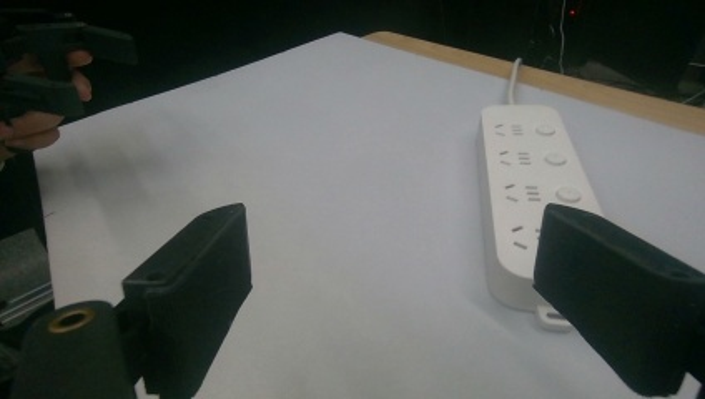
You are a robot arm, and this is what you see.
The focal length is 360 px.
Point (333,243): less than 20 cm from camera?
No
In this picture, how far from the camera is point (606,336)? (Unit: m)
0.074 m
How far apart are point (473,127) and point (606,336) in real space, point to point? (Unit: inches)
12.8 in
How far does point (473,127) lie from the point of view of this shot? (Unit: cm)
37.2 cm
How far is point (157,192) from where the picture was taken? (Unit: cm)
33.9 cm
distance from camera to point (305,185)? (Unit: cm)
32.6 cm
